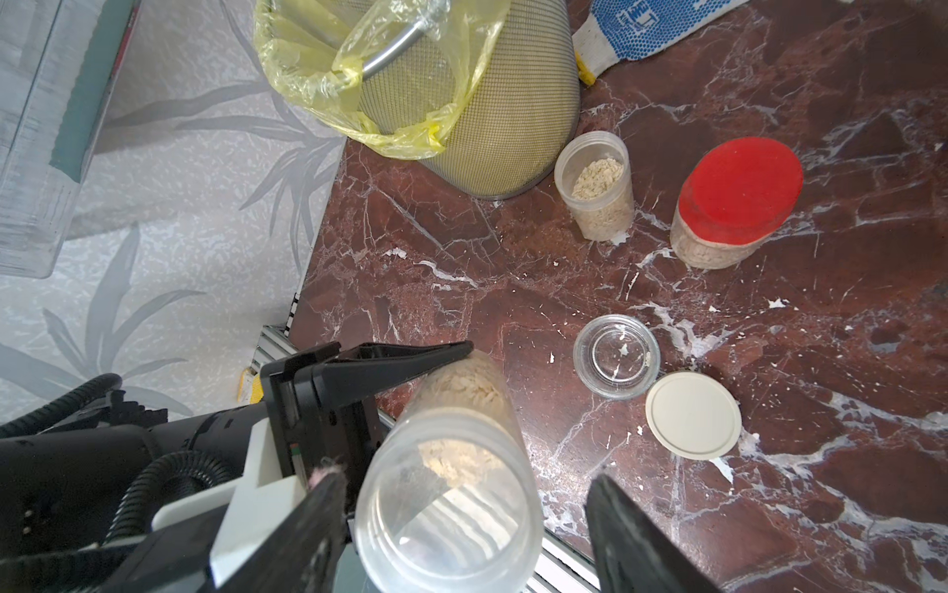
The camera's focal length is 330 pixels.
Q1. Required end-effector translation to the red-capped jar at (738, 190)?
A1. 19.8 cm to the right, then 4.5 cm up, then 18.8 cm forward

Q2. How far past the fingertips, in the pointing direction, is the squat jar at (615, 357)?
A2. approximately 25.7 cm

Q3. To center the yellow liner at (462, 103) on the gripper's axis, what sideways and vertical motion is required?
A3. 0.3 cm to the left, then 9.9 cm up

